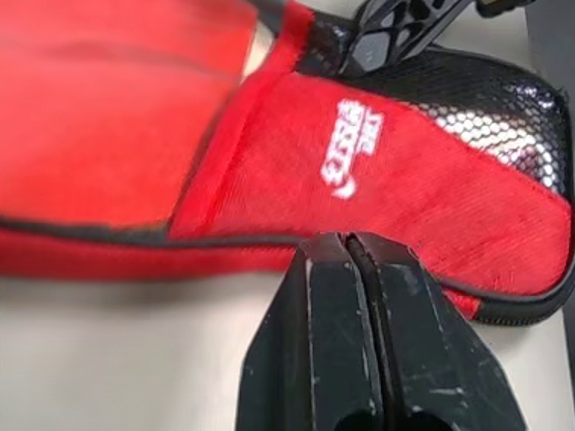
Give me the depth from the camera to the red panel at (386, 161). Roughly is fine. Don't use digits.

Seven inches

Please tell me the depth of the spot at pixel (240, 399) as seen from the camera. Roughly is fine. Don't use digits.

Three inches

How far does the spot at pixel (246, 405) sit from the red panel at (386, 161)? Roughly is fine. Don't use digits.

Five inches

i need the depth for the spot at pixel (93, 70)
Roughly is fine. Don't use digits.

Eight inches

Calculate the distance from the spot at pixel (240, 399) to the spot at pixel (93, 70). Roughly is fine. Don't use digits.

Six inches

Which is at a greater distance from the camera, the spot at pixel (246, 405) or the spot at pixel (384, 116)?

The spot at pixel (384, 116)

